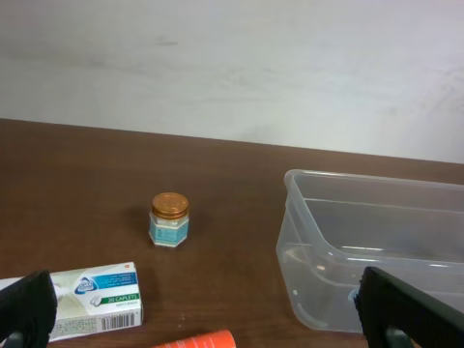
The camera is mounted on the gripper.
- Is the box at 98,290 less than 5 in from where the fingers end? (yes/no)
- no
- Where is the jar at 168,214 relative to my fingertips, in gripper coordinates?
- left 1.7 in, down 4.4 in and forward 8.2 in
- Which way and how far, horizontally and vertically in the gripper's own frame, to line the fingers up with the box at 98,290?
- left 3.7 in and down 5.1 in
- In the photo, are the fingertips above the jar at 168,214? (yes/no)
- no
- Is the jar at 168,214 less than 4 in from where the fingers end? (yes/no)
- no
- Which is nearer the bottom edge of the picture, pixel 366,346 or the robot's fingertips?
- pixel 366,346
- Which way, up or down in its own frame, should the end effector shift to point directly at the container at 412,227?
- down
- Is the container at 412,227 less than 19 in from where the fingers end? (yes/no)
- yes
